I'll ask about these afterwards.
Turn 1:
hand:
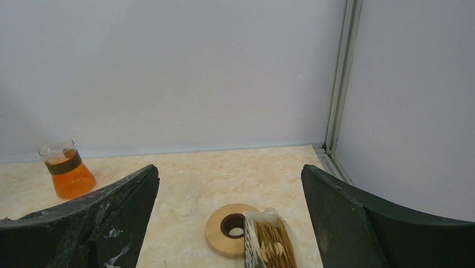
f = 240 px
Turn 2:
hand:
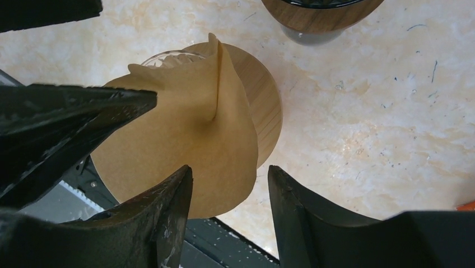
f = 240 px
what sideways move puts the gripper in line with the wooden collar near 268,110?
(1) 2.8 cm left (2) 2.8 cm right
2
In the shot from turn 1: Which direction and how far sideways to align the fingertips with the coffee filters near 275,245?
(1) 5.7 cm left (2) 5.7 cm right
2
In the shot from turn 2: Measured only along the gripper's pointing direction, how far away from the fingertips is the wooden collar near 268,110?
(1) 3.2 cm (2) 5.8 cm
2
